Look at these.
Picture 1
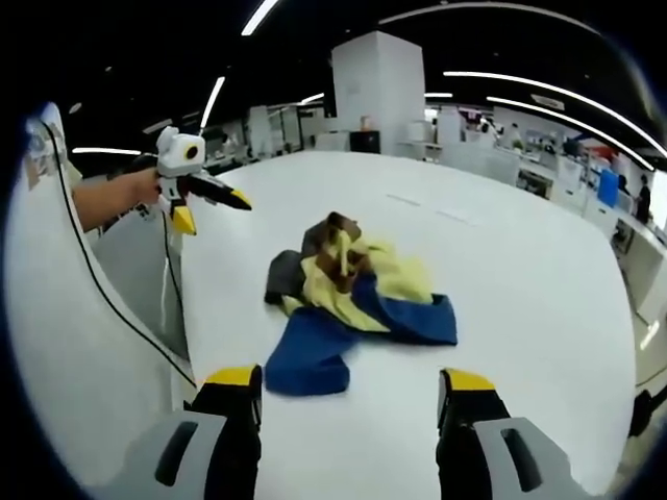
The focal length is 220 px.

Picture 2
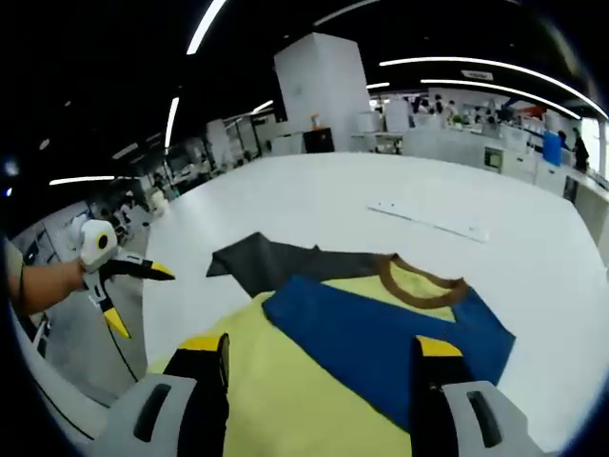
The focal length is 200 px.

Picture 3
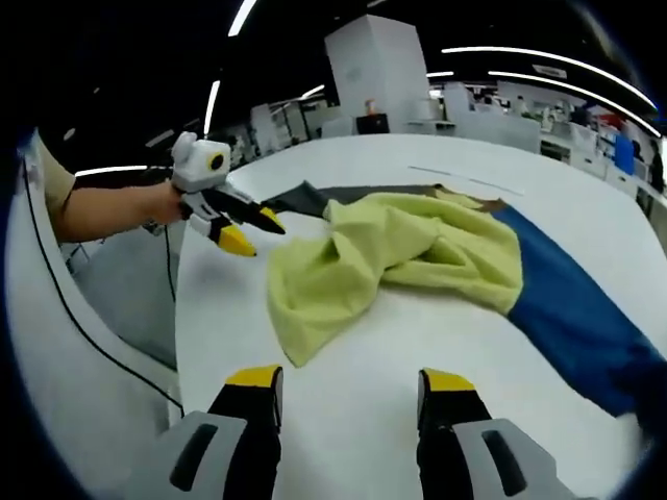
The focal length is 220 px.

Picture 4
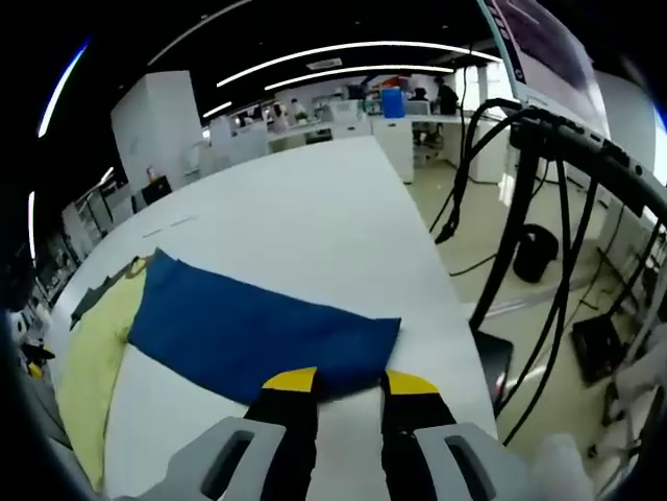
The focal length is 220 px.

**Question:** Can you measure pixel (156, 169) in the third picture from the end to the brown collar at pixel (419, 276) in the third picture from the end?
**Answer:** Measured in 3D, the distance from pixel (156, 169) in the third picture from the end to the brown collar at pixel (419, 276) in the third picture from the end is 5939 mm.

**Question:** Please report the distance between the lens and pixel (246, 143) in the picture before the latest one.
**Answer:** The camera's distance to pixel (246, 143) in the picture before the latest one comes out to 4421 mm.

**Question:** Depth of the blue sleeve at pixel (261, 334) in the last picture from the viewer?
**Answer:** Along the camera's viewing axis, the blue sleeve at pixel (261, 334) in the last picture is 160 mm out.

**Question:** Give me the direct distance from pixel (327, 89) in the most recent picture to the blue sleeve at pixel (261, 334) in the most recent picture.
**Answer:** Taking depth into account, pixel (327, 89) in the most recent picture and the blue sleeve at pixel (261, 334) in the most recent picture are 6536 mm apart.

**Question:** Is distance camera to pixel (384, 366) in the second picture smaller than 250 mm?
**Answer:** Yes.

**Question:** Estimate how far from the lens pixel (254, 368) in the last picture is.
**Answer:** The depth at pixel (254, 368) in the last picture is 138 mm.

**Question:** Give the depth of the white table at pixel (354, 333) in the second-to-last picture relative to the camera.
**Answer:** The range from the camera to the white table at pixel (354, 333) in the second-to-last picture is 170 mm.

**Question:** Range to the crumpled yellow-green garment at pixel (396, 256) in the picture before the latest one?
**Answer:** Relative to the camera, the crumpled yellow-green garment at pixel (396, 256) in the picture before the latest one sits at a depth of 188 mm.

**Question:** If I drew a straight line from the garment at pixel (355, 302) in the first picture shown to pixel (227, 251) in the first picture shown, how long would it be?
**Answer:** distance from the garment at pixel (355, 302) in the first picture shown to pixel (227, 251) in the first picture shown is roughly 324 mm

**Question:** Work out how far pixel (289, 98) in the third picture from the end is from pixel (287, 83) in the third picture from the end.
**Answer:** A straight line from pixel (289, 98) in the third picture from the end to pixel (287, 83) in the third picture from the end would be 293 mm long.

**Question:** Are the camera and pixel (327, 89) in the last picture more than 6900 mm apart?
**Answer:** No.

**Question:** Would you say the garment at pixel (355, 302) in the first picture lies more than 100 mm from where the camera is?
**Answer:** Yes.

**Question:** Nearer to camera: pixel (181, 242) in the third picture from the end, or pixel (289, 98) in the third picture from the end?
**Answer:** Depth-wise, of pixel (181, 242) in the third picture from the end and pixel (289, 98) in the third picture from the end, the nearer is pixel (181, 242) in the third picture from the end.

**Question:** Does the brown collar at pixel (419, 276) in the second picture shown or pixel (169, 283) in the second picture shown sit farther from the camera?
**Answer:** Given the brown collar at pixel (419, 276) in the second picture shown and pixel (169, 283) in the second picture shown, the farther one from the lens is pixel (169, 283) in the second picture shown.

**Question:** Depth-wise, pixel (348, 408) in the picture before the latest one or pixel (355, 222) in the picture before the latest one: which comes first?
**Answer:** Between pixel (348, 408) in the picture before the latest one and pixel (355, 222) in the picture before the latest one, the one more in the foreground is pixel (348, 408) in the picture before the latest one.

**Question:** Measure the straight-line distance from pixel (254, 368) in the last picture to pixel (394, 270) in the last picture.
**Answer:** Measured point to point, pixel (254, 368) in the last picture and pixel (394, 270) in the last picture are 140 mm apart.

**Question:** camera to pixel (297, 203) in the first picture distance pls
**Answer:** Along the camera's viewing axis, pixel (297, 203) in the first picture is 616 mm out.

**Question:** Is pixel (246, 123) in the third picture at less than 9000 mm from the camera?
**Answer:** Yes.

